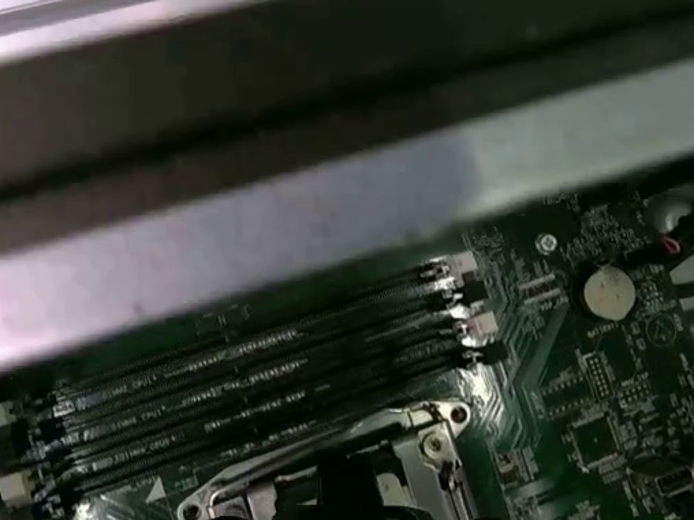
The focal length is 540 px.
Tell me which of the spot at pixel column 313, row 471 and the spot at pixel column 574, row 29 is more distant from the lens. the spot at pixel column 313, row 471
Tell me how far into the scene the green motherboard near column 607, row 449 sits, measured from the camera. about 198 mm
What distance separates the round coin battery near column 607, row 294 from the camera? about 198 mm
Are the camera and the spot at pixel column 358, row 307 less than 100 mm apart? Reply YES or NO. NO
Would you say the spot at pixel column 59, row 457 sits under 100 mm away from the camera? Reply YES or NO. NO
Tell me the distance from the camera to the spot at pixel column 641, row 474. about 193 mm
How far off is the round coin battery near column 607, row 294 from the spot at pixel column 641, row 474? about 64 mm
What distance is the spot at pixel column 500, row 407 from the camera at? about 192 mm
